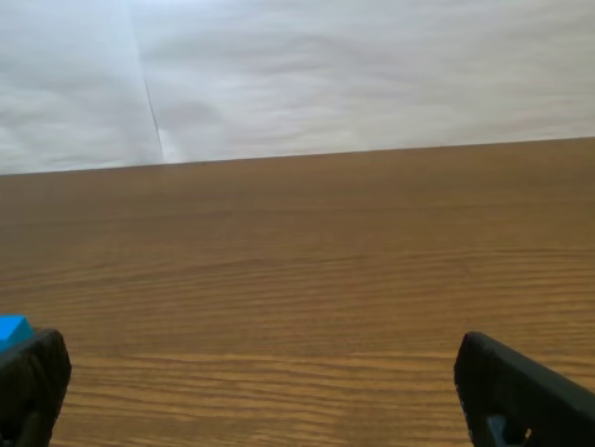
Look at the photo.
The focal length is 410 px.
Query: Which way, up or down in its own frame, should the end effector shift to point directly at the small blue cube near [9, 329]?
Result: down
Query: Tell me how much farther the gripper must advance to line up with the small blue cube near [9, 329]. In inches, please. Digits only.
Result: 7.0
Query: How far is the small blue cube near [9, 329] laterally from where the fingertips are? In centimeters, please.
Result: left by 21.1
